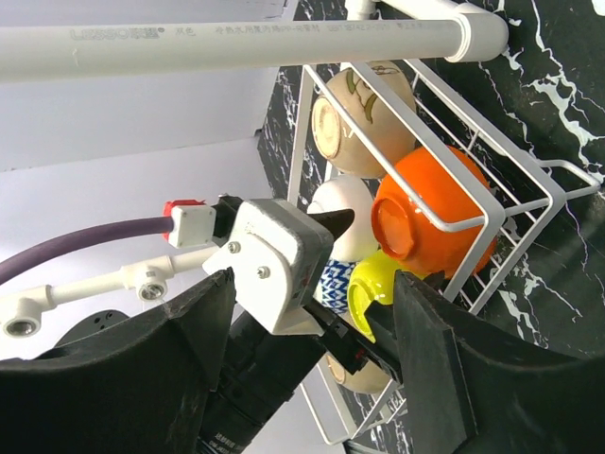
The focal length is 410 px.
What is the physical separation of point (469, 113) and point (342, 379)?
0.345 meters

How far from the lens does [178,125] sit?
90.5 cm

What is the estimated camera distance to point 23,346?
782 millimetres

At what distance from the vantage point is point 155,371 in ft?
0.274

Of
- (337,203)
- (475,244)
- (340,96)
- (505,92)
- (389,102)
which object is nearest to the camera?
(475,244)

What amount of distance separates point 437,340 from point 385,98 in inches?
9.43

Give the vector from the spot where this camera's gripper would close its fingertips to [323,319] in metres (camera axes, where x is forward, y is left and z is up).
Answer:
(0.073, -0.009, -0.031)

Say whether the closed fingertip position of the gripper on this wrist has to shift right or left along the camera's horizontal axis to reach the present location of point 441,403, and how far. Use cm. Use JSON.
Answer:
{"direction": "right", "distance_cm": 2.6}

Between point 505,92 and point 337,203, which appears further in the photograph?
point 337,203

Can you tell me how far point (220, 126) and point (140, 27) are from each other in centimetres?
75.1

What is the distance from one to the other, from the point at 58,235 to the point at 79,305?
15.3 centimetres

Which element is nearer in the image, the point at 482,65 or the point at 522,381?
the point at 522,381

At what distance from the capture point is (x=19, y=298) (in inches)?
20.72

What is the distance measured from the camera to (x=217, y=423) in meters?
0.226

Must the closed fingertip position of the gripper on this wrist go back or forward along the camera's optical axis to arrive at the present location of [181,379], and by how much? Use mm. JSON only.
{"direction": "back", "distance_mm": 52}

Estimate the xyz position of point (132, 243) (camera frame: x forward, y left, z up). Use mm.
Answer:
(891, 356, -35)

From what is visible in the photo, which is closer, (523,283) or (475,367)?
(475,367)

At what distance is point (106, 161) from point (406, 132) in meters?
0.783

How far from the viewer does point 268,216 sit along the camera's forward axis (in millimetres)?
176

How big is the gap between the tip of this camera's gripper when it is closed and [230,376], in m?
0.113

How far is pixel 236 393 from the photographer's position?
230 millimetres

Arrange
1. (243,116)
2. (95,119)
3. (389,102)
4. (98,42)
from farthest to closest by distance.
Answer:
(243,116), (95,119), (389,102), (98,42)

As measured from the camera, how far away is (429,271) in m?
0.313

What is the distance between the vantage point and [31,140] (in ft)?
2.690

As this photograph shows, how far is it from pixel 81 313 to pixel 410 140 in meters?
0.738

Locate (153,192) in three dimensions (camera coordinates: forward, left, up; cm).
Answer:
(93.8, 32.9, 7.7)

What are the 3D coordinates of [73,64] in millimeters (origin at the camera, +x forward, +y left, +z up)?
(212, 113, 81)
